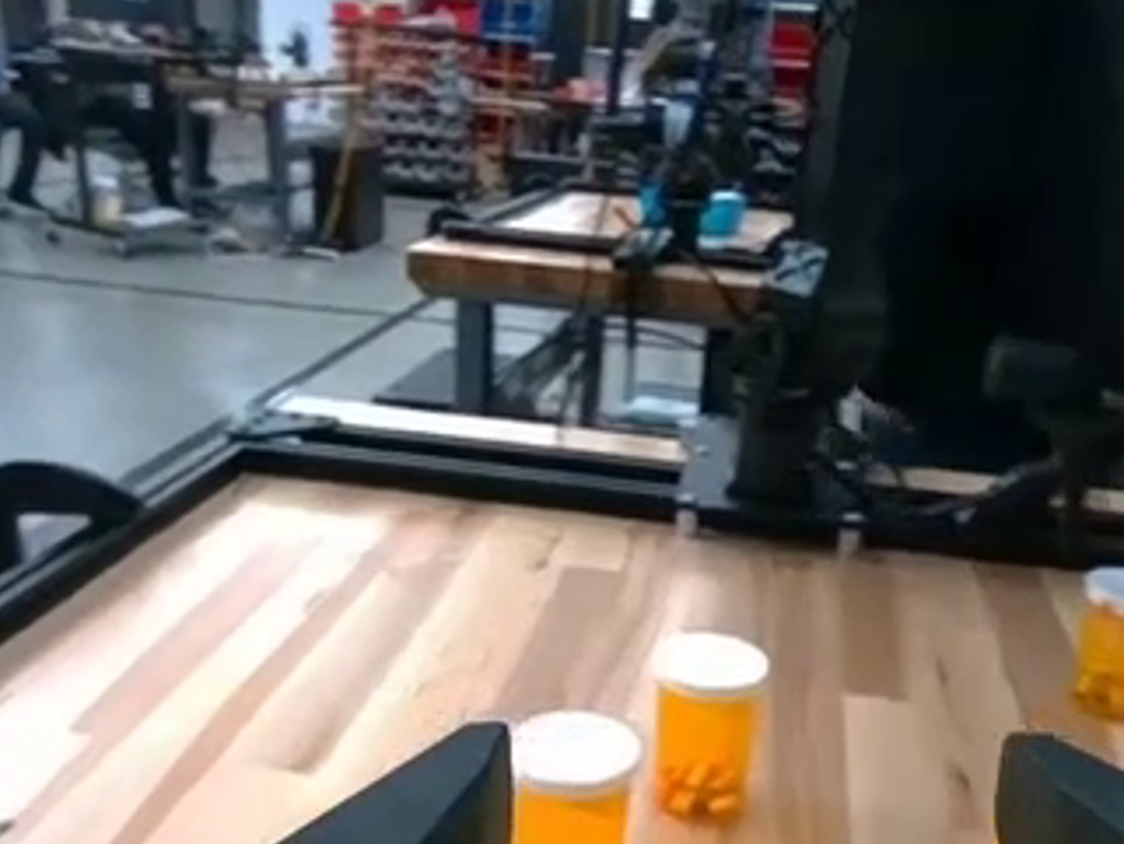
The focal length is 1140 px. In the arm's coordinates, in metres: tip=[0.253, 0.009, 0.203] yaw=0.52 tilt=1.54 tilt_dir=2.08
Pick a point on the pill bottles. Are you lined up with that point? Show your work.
Pill bottles: at (709, 726)
Spot straight below the gripper: below the image
Error right in the image ≈ 0.017 m
Error up in the image ≈ 0.300 m
Image right, in the arm's axes = (cos(yaw), sin(yaw)) = (cos(0.52), sin(0.52)) = (0.868, 0.497)
Image up, in the arm's axes = (-sin(yaw), cos(yaw)) = (-0.497, 0.868)
Move = error right × image right + error up × image up = 0.017 × (0.868, 0.497) + 0.300 × (-0.497, 0.868) = (-0.134, 0.269) m
New position = tip + move = (0.253, 0.009) + (-0.134, 0.269) = (0.119, 0.278) m
Distance to move = √((-0.134)² + 0.269²) = 0.301 m
Lined up (within 0.02 m)? 0.301 ≥ 0.02, so no
